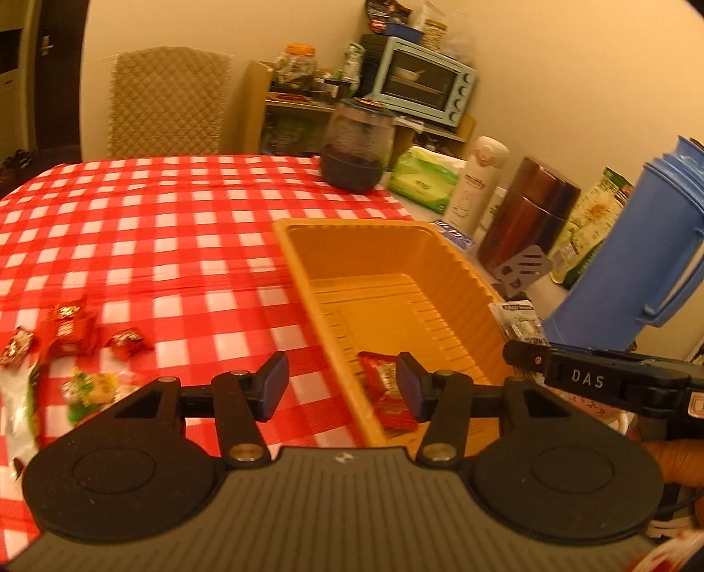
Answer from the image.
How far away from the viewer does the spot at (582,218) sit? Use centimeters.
53.8
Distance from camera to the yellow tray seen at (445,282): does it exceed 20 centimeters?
yep
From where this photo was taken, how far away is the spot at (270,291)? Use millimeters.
339
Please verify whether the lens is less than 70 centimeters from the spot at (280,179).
yep
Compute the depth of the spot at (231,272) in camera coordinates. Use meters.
0.346
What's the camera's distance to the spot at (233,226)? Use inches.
16.4
